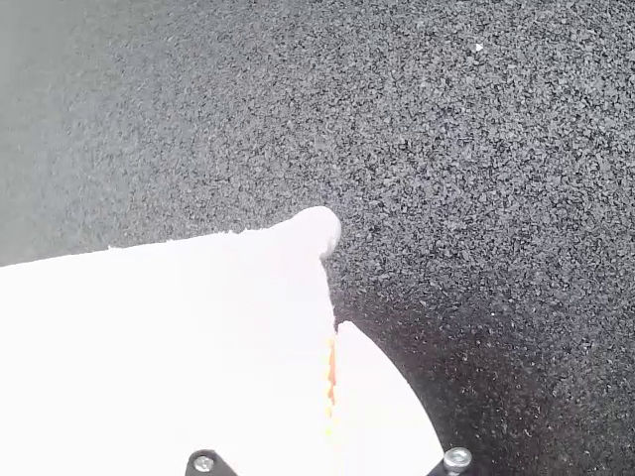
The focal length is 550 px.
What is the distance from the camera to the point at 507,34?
170 millimetres

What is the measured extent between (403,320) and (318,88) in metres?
0.098

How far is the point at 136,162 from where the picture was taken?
0.919ft

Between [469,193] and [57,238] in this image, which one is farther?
[57,238]

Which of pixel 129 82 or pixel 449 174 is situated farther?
pixel 129 82

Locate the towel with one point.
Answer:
(159,347)

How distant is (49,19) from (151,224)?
0.280 meters

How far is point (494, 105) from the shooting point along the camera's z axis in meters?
0.173

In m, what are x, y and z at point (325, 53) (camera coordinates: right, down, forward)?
(0.000, -0.080, 0.214)

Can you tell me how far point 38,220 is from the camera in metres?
0.350

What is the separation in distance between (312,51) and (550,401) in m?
0.165

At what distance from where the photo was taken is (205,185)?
0.246 metres

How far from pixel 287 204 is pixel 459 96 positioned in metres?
0.081

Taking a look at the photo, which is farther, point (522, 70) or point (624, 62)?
point (522, 70)

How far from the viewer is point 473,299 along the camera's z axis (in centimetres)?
17.4

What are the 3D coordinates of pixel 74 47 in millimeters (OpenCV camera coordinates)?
(-188, -152, 346)

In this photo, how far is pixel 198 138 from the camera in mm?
252

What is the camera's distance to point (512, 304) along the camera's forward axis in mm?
166
